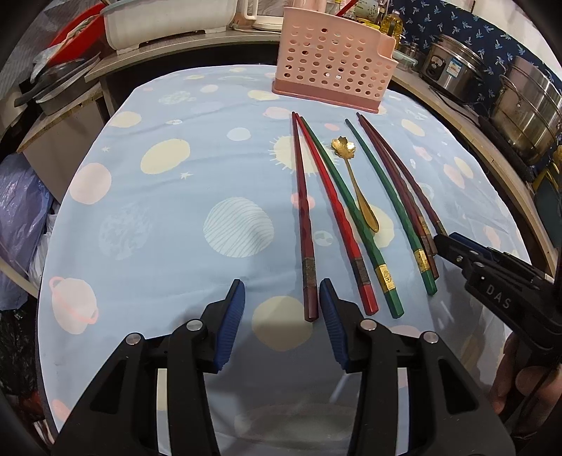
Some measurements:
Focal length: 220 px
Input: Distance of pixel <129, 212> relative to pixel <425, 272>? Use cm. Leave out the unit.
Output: 24.0
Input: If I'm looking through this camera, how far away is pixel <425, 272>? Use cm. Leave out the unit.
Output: 14.3
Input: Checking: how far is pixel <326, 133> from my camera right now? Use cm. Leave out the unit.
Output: 23.2
